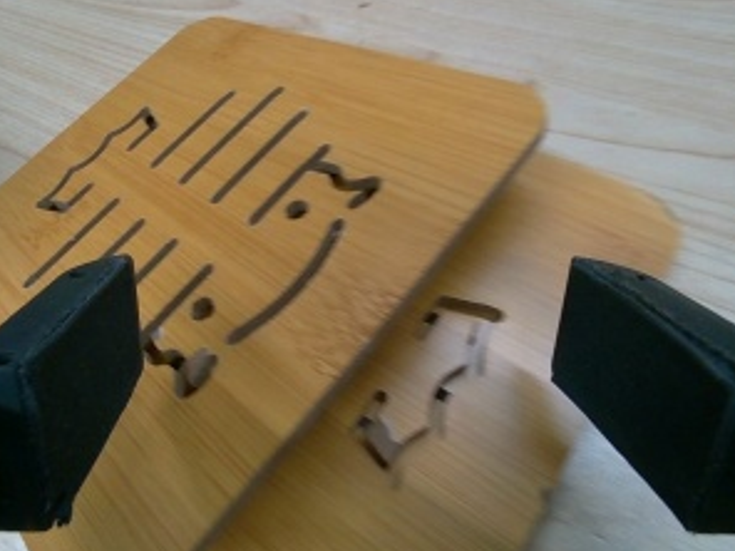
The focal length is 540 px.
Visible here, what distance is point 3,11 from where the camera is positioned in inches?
8.58

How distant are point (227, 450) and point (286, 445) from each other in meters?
0.012

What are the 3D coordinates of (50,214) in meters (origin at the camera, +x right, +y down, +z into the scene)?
(-0.093, -0.018, 0.148)

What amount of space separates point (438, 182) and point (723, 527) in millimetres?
83

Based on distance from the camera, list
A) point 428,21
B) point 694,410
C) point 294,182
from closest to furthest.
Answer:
point 694,410, point 294,182, point 428,21

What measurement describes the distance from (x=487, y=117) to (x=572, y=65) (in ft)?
0.175

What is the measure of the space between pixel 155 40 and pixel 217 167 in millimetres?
89

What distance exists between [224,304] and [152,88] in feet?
0.300

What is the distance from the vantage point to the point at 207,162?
0.485ft

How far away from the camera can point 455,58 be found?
0.178 metres

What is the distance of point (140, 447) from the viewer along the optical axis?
9.4cm

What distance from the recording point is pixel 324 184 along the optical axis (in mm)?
136

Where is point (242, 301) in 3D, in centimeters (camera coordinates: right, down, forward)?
(-2.9, 0.6, 12.3)

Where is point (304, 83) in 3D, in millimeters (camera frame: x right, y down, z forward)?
(-19, -57, 158)

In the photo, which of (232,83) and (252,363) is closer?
(252,363)

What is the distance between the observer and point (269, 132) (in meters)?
0.150

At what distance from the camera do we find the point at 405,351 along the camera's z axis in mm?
125

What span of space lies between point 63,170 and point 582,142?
0.154 m

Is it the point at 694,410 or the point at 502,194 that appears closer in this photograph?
the point at 694,410

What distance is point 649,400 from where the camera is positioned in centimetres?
8.0

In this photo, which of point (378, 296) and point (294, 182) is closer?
point (378, 296)

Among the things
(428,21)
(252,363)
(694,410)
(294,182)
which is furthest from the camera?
(428,21)

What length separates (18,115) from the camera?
185 millimetres
